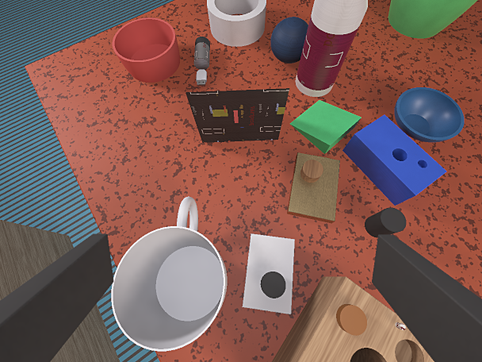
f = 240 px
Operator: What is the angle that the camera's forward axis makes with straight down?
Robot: 21°.
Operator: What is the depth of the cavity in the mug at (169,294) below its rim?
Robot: 8 cm.
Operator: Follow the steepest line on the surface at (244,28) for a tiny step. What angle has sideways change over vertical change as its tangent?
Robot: 0°.
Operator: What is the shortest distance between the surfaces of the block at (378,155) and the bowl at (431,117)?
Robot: 2 cm.
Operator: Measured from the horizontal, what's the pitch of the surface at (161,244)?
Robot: 85°.
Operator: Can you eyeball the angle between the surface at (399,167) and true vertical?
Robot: 90°.
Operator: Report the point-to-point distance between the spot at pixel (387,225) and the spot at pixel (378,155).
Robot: 9 cm.
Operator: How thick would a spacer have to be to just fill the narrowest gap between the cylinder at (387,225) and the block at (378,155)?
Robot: 3 cm.
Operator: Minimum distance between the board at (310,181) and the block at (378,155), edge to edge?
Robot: 2 cm.
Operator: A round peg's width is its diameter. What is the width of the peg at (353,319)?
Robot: 2 cm.
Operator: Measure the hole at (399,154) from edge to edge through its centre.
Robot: 2 cm.
